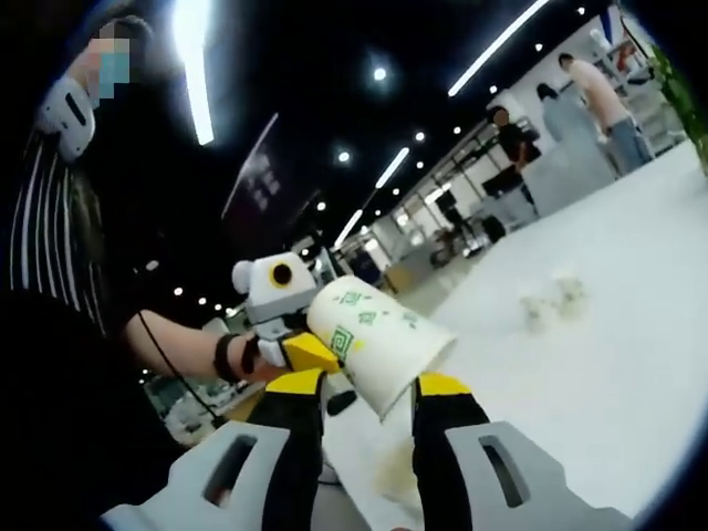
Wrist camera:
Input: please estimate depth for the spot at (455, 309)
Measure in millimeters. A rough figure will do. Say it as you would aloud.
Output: Seven hundred thirty millimetres.
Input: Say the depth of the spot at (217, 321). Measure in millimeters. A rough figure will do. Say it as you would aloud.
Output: Five thousand five hundred eighty-six millimetres.
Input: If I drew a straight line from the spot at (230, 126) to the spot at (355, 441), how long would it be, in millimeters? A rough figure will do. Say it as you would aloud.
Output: Two thousand seven hundred forty-four millimetres.
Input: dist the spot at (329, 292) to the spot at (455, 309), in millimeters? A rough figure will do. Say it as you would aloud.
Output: Six hundred seventy-nine millimetres.
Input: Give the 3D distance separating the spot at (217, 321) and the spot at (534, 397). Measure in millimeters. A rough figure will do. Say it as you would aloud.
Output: Seven thousand eighty-seven millimetres.
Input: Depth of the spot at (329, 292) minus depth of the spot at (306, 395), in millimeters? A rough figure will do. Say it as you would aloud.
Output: Fifty-eight millimetres.
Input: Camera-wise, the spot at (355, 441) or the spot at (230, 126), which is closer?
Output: The spot at (355, 441).
